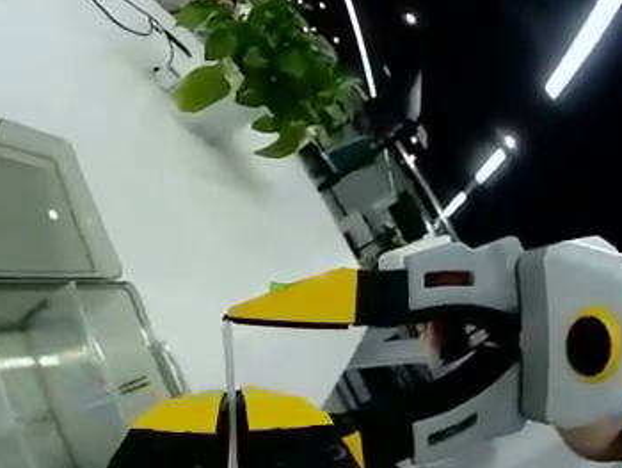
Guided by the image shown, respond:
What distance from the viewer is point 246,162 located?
33.20 inches

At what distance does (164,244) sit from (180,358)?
4.70 inches

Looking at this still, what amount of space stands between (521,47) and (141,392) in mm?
3930

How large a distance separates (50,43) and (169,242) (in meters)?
0.27

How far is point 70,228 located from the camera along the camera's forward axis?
0.20 m

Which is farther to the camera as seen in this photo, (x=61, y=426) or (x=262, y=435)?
(x=61, y=426)

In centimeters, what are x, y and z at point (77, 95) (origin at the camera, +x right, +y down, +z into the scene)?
(-23.8, -14.8, 31.7)

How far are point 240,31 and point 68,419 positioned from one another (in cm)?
57.5

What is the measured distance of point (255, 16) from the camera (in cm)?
55.5

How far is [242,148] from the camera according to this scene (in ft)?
2.87

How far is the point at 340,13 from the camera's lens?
193.22 inches

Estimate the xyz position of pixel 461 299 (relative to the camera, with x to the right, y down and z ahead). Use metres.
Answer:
(0.063, 0.027, 0.146)

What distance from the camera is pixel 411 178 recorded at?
18.159ft

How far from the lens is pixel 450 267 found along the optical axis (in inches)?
5.82

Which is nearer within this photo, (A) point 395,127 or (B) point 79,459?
(B) point 79,459

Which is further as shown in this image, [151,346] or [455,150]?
[455,150]

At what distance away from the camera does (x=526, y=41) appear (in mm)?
2760

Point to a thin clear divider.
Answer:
[226,355]
